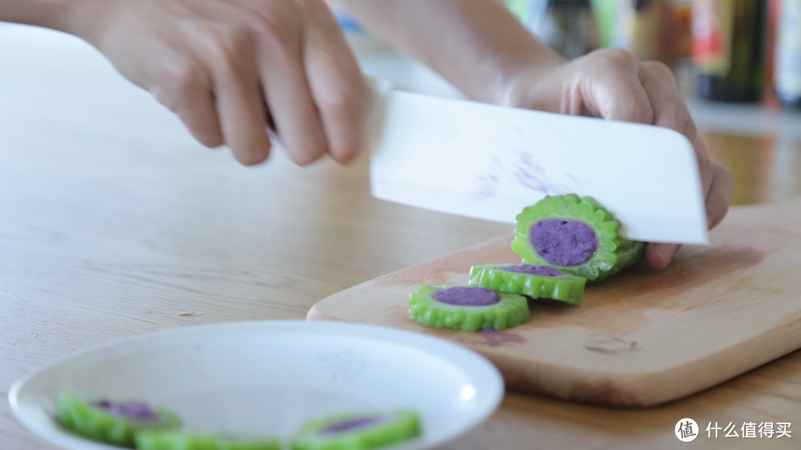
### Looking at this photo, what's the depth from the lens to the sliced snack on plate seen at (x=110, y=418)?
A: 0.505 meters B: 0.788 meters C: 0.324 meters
A

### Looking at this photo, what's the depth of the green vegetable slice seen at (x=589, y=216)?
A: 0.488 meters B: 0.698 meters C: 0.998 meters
B

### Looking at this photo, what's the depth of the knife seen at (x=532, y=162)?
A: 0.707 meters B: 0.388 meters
A

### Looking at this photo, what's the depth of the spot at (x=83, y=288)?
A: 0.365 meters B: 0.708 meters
B

